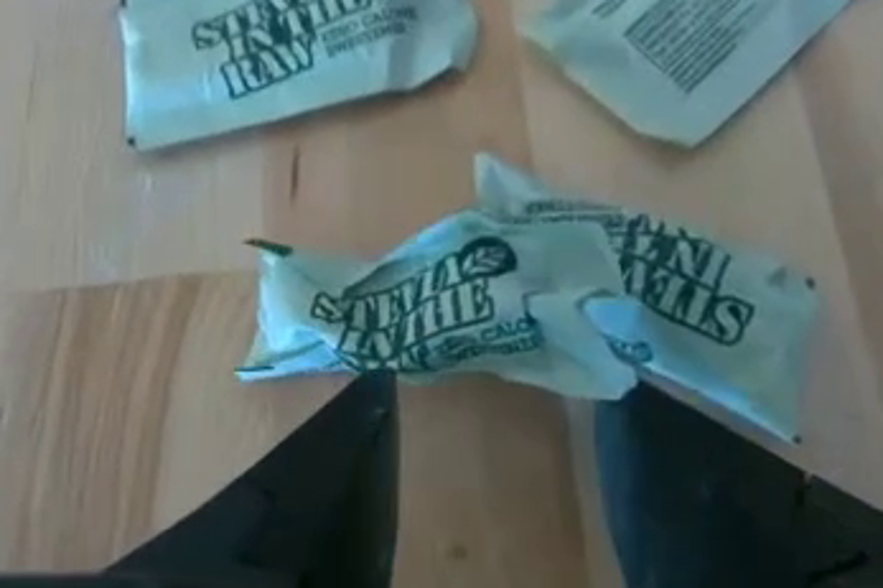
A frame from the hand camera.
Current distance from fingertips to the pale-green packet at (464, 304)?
around 1.7 centimeters
